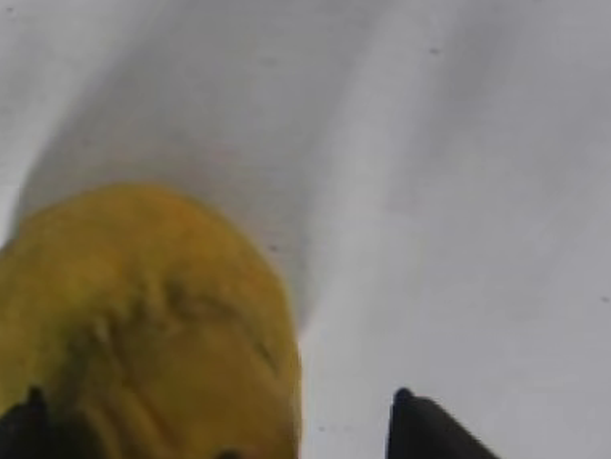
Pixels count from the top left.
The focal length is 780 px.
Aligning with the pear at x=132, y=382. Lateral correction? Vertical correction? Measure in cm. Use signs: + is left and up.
(+1.3, +1.4)
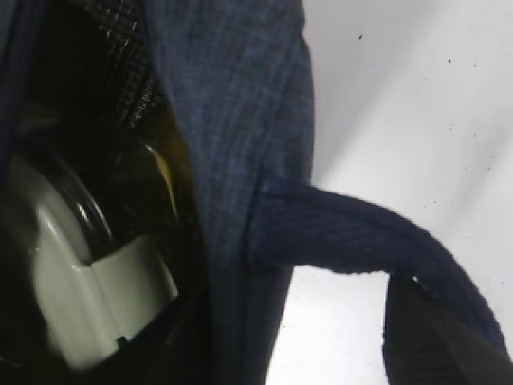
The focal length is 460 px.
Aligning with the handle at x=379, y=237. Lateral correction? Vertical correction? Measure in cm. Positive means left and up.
(-1.7, +2.7)
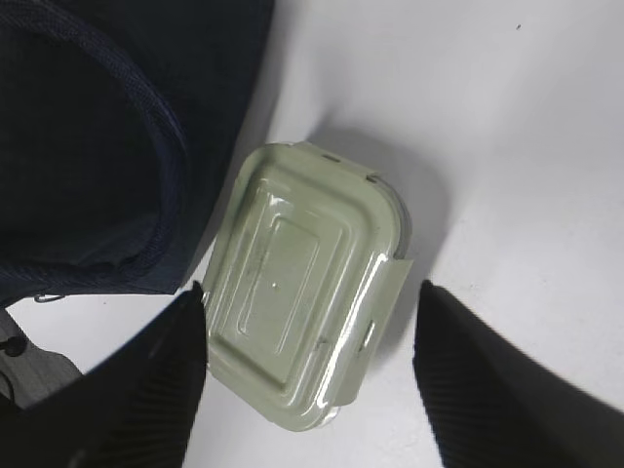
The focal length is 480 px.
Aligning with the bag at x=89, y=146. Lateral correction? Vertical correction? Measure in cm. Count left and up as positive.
(+10.0, +1.0)
